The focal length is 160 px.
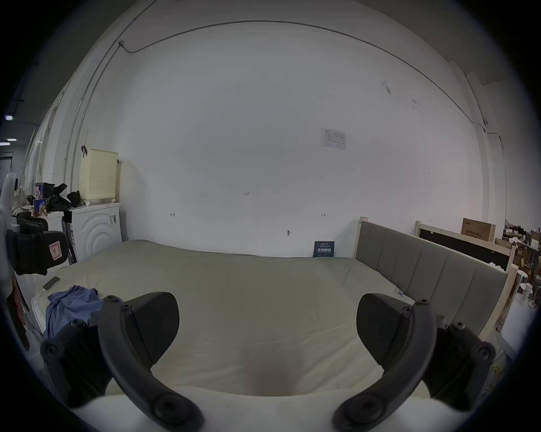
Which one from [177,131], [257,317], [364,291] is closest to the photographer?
[257,317]

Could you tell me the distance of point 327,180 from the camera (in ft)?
3.898

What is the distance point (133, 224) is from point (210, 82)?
155.3 cm

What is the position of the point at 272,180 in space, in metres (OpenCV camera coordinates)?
(0.013, -0.268, 1.185)

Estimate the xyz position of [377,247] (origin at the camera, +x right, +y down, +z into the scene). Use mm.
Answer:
(710, 205, 896)

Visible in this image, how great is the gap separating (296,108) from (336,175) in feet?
2.140

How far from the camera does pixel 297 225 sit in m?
1.228

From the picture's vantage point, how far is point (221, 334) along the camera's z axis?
0.418 meters

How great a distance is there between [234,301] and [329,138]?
1299 millimetres

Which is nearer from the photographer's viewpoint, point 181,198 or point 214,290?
point 214,290

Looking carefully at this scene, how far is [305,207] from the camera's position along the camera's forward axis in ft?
3.978

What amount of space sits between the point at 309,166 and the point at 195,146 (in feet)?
3.067

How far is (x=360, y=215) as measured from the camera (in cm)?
122.7

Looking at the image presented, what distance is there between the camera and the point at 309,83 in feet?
3.526

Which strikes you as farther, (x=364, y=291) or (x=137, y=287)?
(x=364, y=291)

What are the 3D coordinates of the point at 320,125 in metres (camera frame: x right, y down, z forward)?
(0.407, -0.740, 1.131)

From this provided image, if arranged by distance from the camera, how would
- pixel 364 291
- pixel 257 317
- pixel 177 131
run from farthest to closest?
pixel 177 131, pixel 364 291, pixel 257 317

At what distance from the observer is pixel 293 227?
1.229m

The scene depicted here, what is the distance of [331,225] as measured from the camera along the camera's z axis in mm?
1233

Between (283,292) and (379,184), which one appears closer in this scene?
(283,292)

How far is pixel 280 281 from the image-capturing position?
32.24 inches

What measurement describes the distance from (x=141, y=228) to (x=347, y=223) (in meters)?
1.887

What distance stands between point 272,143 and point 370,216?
41.04 inches
